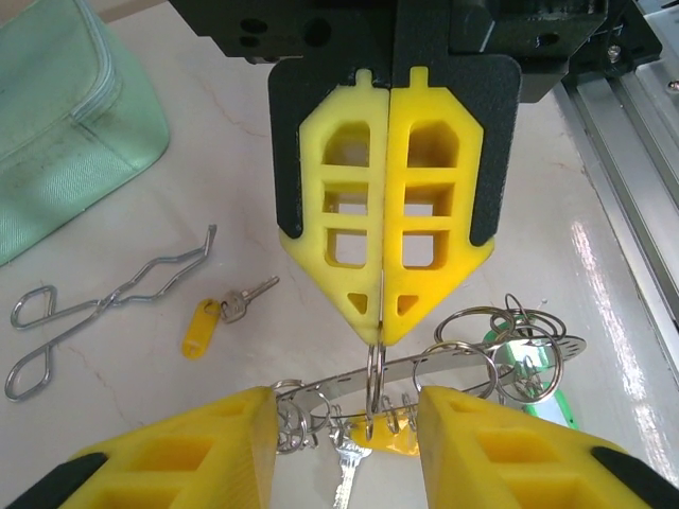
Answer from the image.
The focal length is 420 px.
Tell me: left or right, which way does the forceps located at (106,302) have to move in this photo to be in line with the gripper?

right

Which vertical direction in the image leads the gripper toward the metal key located at (345,467)?

down

With the forceps located at (106,302) as the goal, is the required motion of the metal key located at (345,467) to the left or to the right in the image?

left

